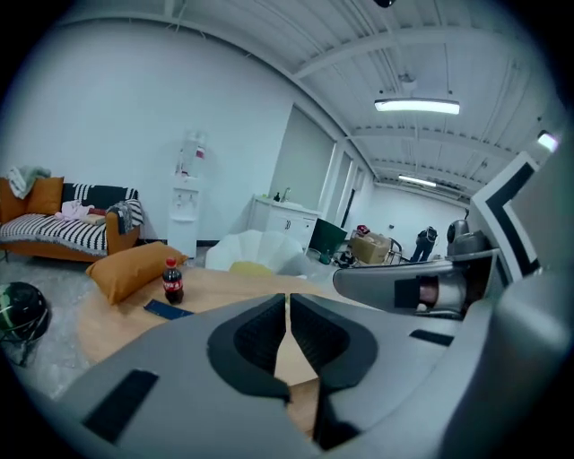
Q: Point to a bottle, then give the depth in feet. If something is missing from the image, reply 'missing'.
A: (173, 280), 1.0 ft
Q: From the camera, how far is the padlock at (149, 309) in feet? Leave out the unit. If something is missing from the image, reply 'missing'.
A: missing
